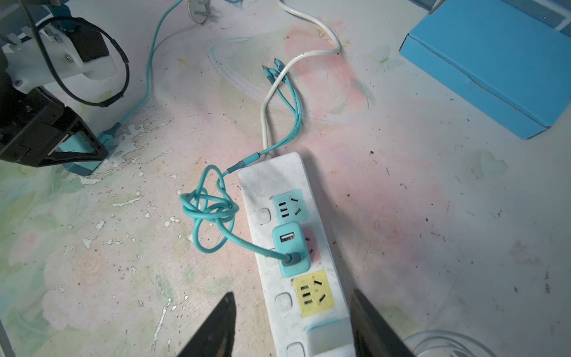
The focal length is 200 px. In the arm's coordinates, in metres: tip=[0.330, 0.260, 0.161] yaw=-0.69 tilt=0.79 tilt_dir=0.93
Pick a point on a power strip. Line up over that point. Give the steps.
Power strip: pixel (306, 304)
Where the gripper would land: (295, 276)
Gap right in the picture ~ 0.011 m
Gap up in the picture ~ -0.024 m
Picture right, in the arm's axes = (cos(yaw), sin(yaw)) = (cos(-0.69), sin(-0.69)) = (0.771, -0.637)
Picture up, in the arm's axes = (-sin(yaw), cos(yaw)) = (0.637, 0.771)
Move = gap right * picture right + gap up * picture up = 0.011 * (0.771, -0.637) + (-0.024) * (0.637, 0.771) = (-0.007, -0.026) m
Target = tip + move = (0.330, 0.260) + (-0.007, -0.026) = (0.323, 0.234) m
Length of the move = sqrt((-0.007)**2 + (-0.026)**2) = 0.027 m
Already lined up (within 0.02 m)? 0.027 >= 0.02, so no
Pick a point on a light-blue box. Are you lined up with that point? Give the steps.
Light-blue box: pixel (488, 51)
Where the gripper would land: (295, 276)
Gap right in the picture ~ 0.254 m
Gap up in the picture ~ 0.258 m
Picture right, in the arm's axes = (cos(yaw), sin(yaw)) = (cos(-0.69), sin(-0.69)) = (0.771, -0.637)
Picture up, in the arm's axes = (-sin(yaw), cos(yaw)) = (0.637, 0.771)
Move = gap right * picture right + gap up * picture up = 0.254 * (0.771, -0.637) + 0.258 * (0.637, 0.771) = (0.360, 0.037) m
Target = tip + move = (0.330, 0.260) + (0.360, 0.037) = (0.690, 0.297) m
Length of the move = sqrt(0.360**2 + 0.037**2) = 0.362 m
Lined up (within 0.02 m)? 0.362 >= 0.02, so no
